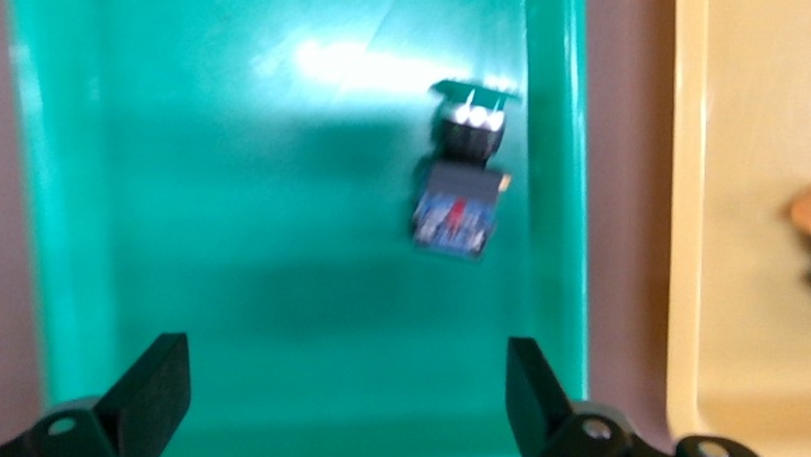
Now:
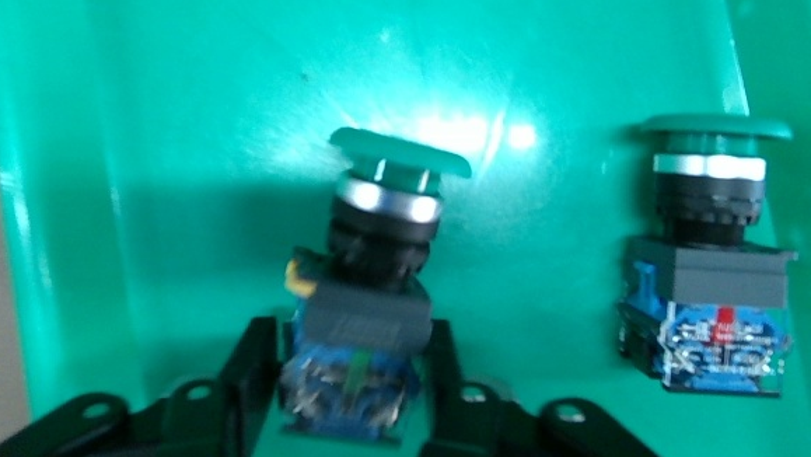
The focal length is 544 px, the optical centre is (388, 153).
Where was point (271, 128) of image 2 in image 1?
[198, 48]
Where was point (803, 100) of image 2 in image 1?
[552, 82]
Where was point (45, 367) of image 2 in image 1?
[40, 177]
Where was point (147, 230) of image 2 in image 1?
[111, 105]
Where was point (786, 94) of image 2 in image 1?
[545, 76]
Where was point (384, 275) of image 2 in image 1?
moved
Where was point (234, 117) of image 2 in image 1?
[175, 37]
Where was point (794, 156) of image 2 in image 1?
[543, 118]
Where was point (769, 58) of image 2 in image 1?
[541, 49]
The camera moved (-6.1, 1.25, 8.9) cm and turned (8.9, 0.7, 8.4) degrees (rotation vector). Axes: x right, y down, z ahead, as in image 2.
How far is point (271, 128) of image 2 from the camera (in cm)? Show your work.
Match in image 1: (198, 48)
Lens distortion: small
Without the rotation = (198, 48) rotated by (-8.9, -0.7, -8.4) degrees = (186, 162)
Parallax in x = 186 − 271 = -85 px
Pixels from centre = 186 − 388 = -202 px
Depth = (focal length × move right − pixels from centre × move ahead) / parallax = (544 × (-6.1) − (-202) × 8.9) / (-85) = (-3318.4 − (-1797.8)) / (-85) = -1520.6 / (-85) = 17.9 cm
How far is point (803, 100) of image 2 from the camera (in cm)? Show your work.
Match in image 1: (552, 82)
Lens distortion: small
Without the rotation = (552, 82) rotated by (-8.9, -0.7, -8.4) degrees = (537, 144)
Parallax in x = 537 − 803 = -266 px
Pixels from centre = 537 − 388 = 149 px
Depth = (focal length × move right − pixels from centre × move ahead) / parallax = (544 × (-6.1) − 149 × 8.9) / (-266) = (-3318.4 − 1326.1) / (-266) = -4644.5 / (-266) = 17.5 cm
